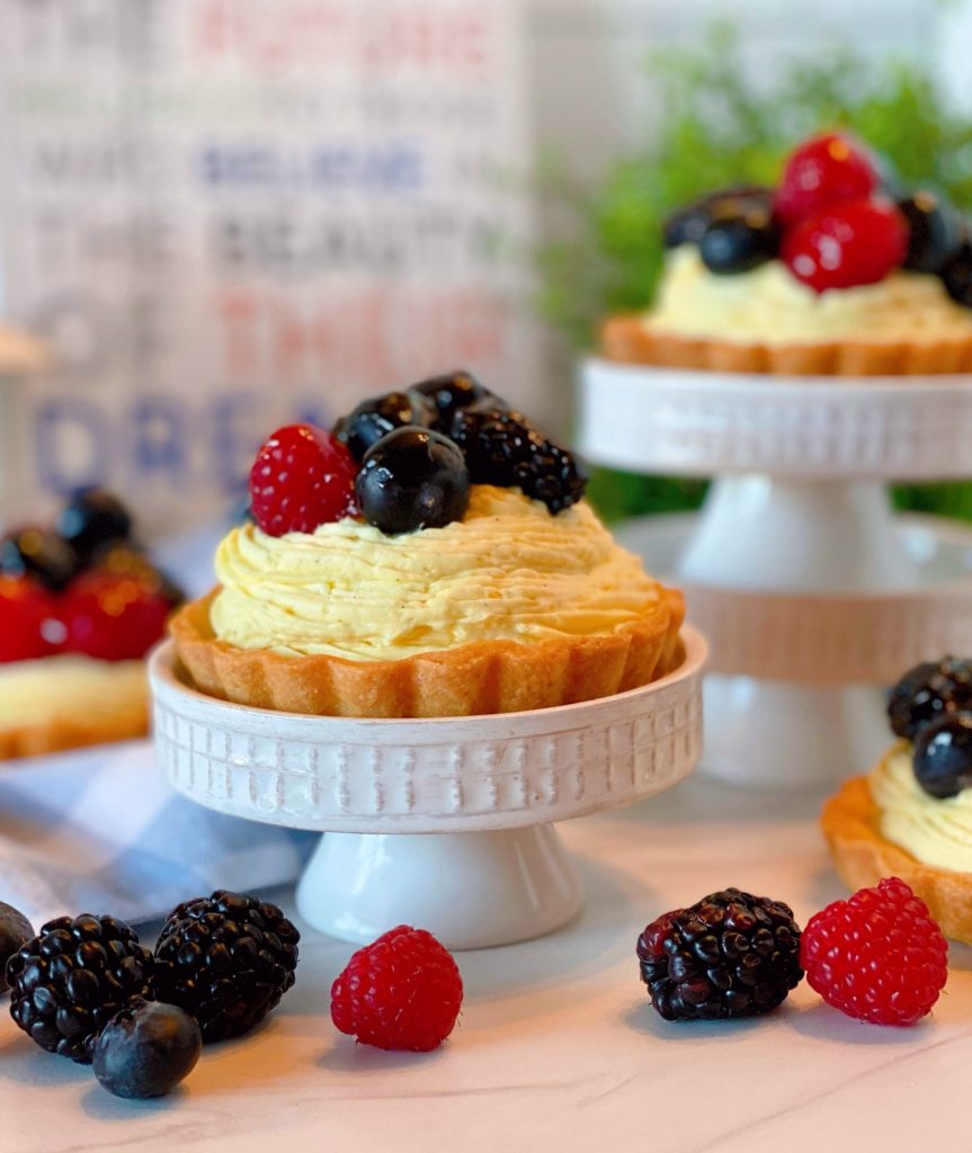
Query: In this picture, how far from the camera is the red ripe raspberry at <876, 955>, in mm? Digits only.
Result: 409
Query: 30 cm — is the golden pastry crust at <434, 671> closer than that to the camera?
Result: No
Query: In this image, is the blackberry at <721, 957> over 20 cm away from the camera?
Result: Yes
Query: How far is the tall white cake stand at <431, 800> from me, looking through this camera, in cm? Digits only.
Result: 41.9
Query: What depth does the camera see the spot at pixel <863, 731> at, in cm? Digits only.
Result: 56.7
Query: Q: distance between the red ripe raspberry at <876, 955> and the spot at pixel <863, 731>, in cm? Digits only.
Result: 16.1
